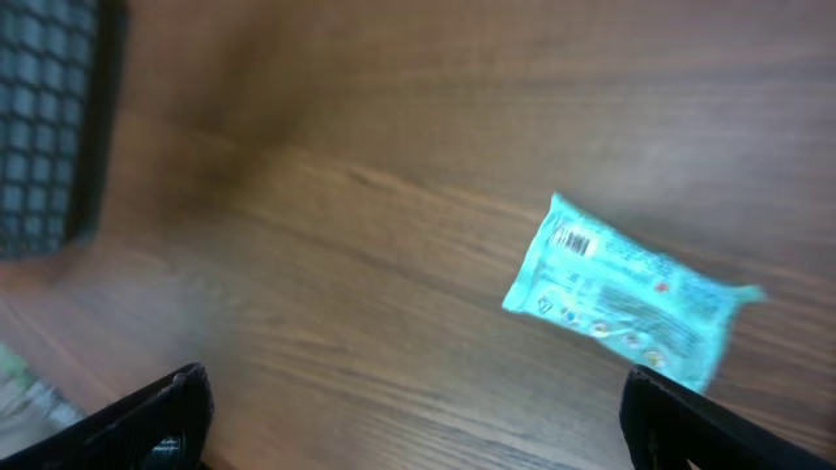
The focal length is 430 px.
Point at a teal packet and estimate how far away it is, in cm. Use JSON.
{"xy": [610, 289], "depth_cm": 26.5}
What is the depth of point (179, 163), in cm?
49.2
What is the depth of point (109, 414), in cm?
6.8
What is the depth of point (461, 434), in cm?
33.5
